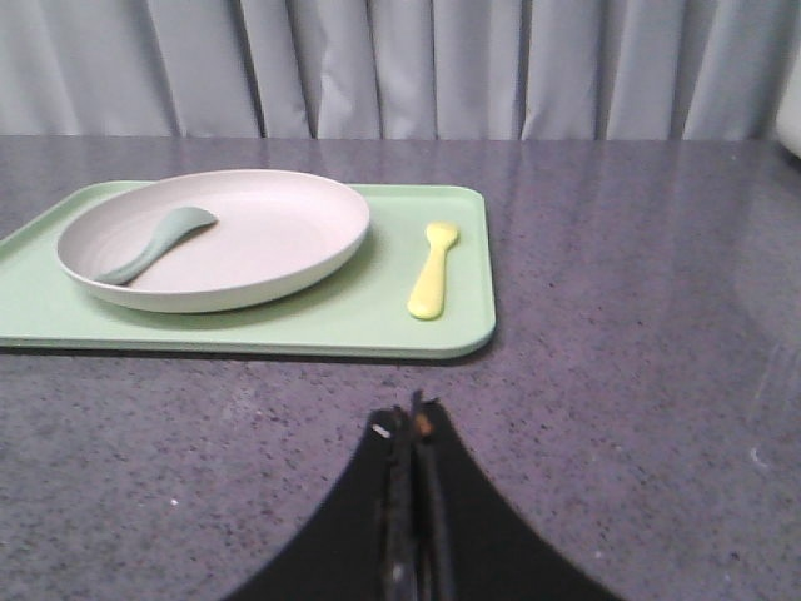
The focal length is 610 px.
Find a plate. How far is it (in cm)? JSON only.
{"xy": [290, 226], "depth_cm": 52.0}
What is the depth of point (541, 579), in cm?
6.3
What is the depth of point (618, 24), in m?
0.683
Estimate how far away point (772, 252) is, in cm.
47.1
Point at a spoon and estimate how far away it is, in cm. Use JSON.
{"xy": [182, 222], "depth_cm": 49.5}
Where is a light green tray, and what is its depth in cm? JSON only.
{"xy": [348, 316], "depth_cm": 39.8}
